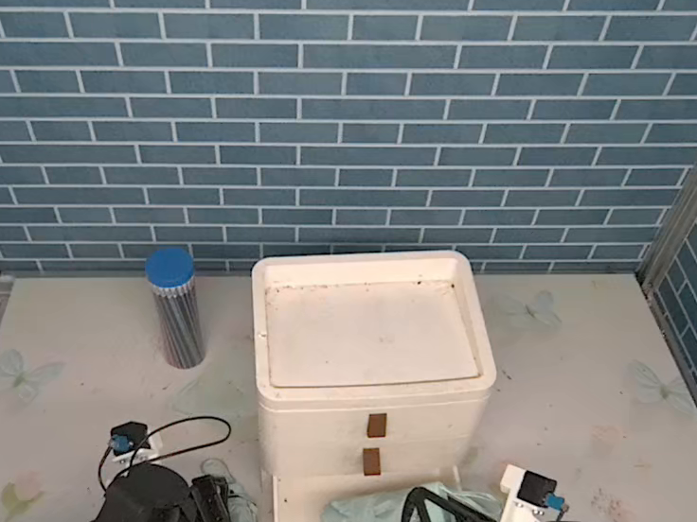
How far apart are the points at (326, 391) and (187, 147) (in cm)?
49.9
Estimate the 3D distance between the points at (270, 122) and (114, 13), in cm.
25.7
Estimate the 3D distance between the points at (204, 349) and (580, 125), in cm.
67.8
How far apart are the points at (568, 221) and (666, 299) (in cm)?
24.8
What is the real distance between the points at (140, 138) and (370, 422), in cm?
57.3
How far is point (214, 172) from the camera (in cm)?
110.8
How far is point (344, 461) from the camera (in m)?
0.882
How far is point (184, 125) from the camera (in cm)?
104.5
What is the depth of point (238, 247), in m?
1.236
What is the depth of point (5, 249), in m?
1.240
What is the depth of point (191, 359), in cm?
109.5
